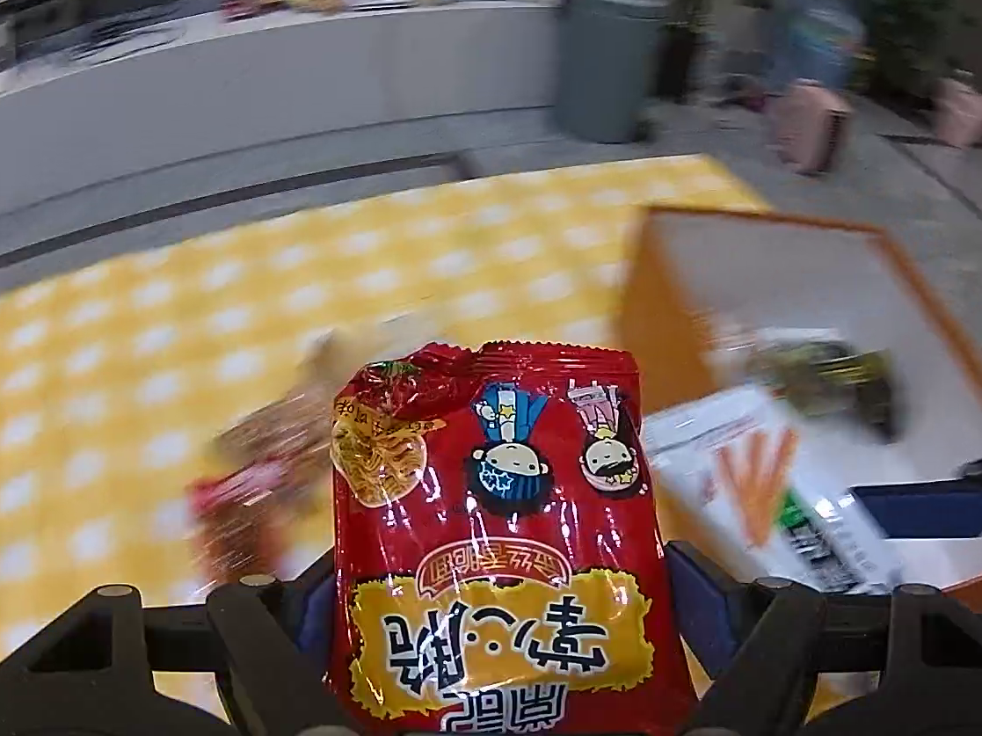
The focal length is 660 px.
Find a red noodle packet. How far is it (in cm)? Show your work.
Location: (498, 545)
Endpoints: (335, 548), (660, 543)
Apparent span = sqrt((660 - 335)^2 + (548 - 543)^2) = 325 px
Physical span: about 6.5 cm
Distance = focal length * physical span / apparent span = 660 * 6.5 / 325 = 13.2 cm
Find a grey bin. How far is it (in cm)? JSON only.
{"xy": [609, 21], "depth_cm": 131.7}
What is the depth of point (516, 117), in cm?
161.1
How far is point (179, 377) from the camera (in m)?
0.42
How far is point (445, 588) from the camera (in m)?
0.12
